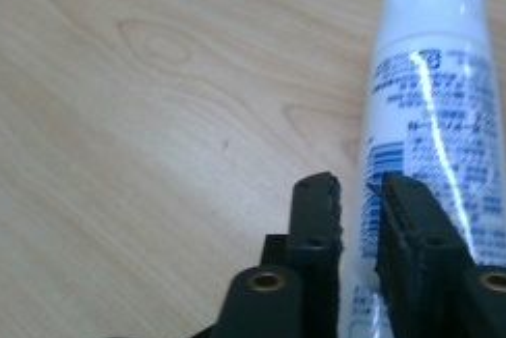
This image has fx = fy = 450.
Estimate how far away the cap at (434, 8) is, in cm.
14.5
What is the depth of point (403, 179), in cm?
9.4
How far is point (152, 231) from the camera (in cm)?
16.0
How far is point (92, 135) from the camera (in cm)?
18.2
